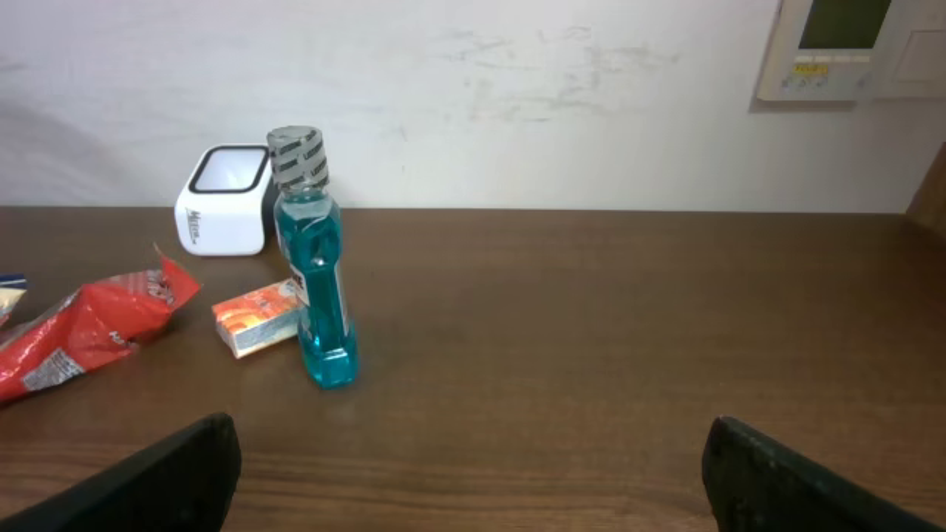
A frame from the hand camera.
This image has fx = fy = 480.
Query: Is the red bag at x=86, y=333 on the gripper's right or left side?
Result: Left for the red bag at x=86, y=333.
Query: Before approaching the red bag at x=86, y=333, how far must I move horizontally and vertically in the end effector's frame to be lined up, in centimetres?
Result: Shift 27.7 cm left and 11.6 cm down.
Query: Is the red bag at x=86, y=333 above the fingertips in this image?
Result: Yes.
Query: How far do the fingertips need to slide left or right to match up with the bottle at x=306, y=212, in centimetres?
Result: That's 9.5 cm left.
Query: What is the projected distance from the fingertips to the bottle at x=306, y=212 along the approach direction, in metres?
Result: 0.194 m ahead.
